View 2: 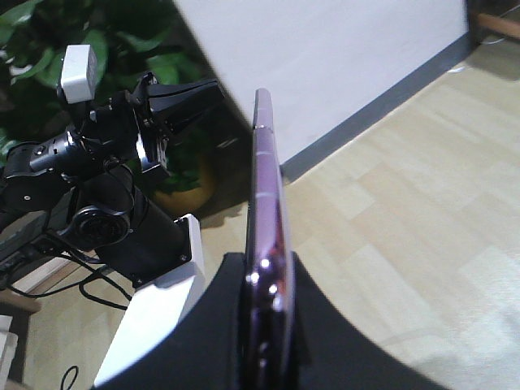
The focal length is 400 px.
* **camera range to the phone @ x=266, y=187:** 11.8 centimetres
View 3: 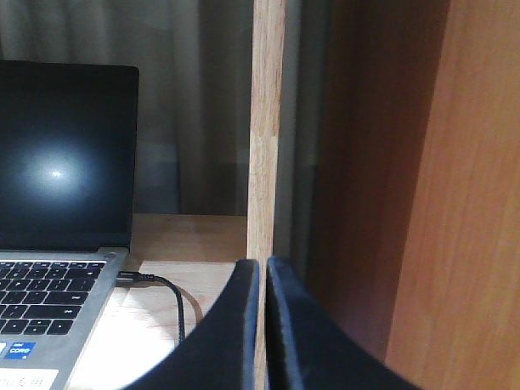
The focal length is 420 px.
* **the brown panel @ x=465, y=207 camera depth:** 32.0 centimetres
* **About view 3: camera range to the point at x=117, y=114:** 49.5 centimetres
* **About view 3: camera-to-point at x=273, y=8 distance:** 24.2 centimetres
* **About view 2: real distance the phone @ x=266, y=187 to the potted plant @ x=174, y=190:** 145.6 centimetres
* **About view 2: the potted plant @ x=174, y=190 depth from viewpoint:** 153.4 centimetres
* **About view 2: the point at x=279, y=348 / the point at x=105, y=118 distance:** 36.5 centimetres
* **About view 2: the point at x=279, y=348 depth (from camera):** 7.6 centimetres
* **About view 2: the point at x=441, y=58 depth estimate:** 161.8 centimetres
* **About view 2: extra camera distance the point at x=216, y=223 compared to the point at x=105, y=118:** 130.1 centimetres
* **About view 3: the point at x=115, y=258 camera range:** 46.2 centimetres
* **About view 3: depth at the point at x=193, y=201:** 66.5 centimetres
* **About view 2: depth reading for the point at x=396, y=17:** 142.7 centimetres
